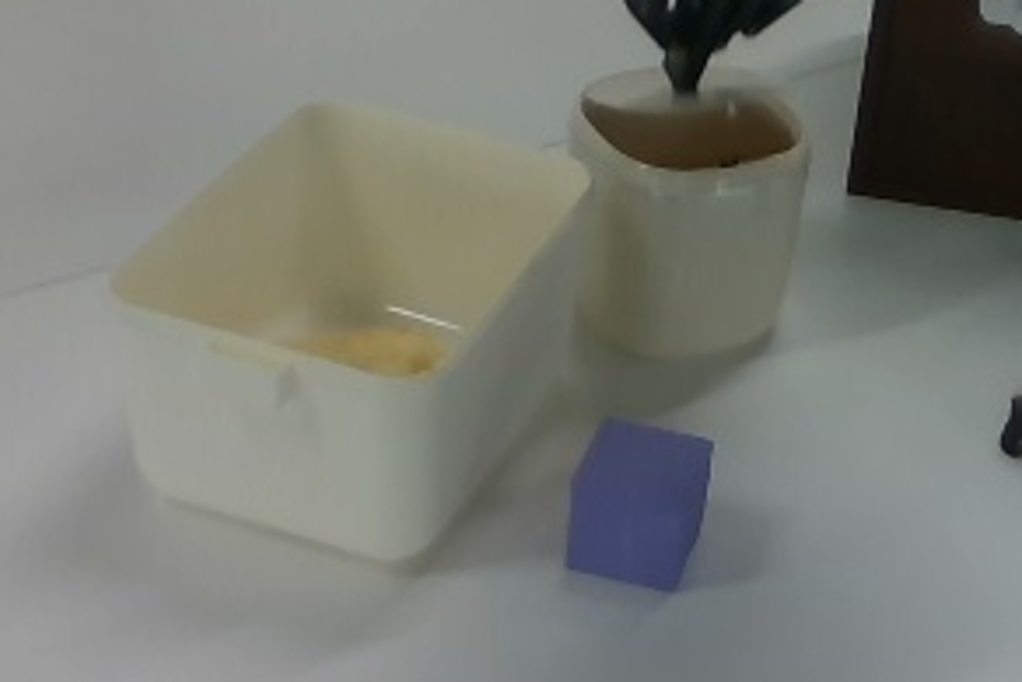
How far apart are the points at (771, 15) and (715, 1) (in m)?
0.05
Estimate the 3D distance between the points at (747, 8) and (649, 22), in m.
0.06
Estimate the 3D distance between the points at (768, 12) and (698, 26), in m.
0.05
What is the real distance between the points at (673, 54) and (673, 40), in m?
0.03
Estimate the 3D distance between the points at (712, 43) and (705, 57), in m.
0.01
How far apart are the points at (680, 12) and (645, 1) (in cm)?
5.7
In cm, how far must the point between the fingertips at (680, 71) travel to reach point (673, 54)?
2.8
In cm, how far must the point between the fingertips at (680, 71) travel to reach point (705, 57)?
2.9
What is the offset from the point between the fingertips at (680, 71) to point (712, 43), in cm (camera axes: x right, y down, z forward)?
1.8, -1.2, -3.5
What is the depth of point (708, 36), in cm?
119.1
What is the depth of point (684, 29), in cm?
117.5
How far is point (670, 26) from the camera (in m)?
1.16
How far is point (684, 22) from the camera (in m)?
1.18
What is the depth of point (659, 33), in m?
1.16
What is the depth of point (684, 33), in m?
1.18
